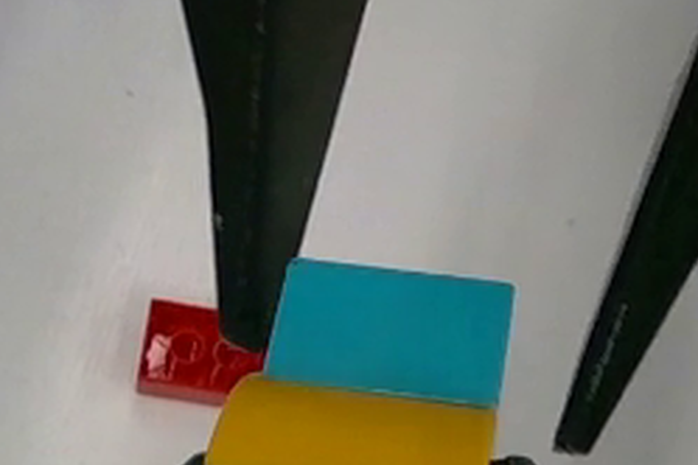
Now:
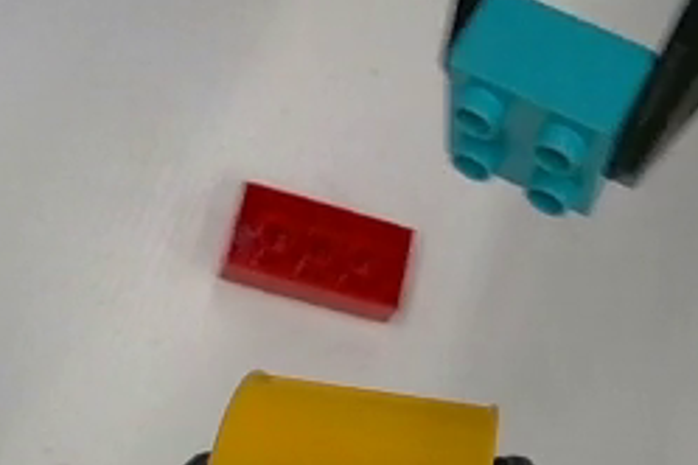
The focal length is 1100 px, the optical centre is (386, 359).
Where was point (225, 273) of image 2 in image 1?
[142, 387]
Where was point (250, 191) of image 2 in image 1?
[156, 308]
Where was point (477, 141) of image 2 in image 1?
moved
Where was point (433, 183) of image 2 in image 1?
hidden
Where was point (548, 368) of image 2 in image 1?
hidden
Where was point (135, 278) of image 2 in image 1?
[56, 401]
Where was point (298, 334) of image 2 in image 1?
hidden
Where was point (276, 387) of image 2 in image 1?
moved
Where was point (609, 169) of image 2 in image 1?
moved
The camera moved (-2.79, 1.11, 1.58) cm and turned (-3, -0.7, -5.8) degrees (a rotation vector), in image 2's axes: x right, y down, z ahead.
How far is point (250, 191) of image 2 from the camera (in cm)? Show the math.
Match in image 1: (156, 308)
Lens distortion: small
Corrected for the turn = (156, 308) rotated by (3, 0.7, 5.8) degrees = (178, 228)
Disparity in x = 178 - 250 = -72 px
Pixels from centre = 178 - 386 = -208 px
Depth = (focal length * move right - pixels from centre * move ahead) / disparity = (1100 * (-2.79) - (-208) * 1.58) / (-72) = (-3069 - (-328.64)) / (-72) = -2740.36 / (-72) = 38.1 cm
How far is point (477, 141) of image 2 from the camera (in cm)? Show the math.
Match in image 1: it moved, so can't triangulate
Depth ~ 19.6 cm
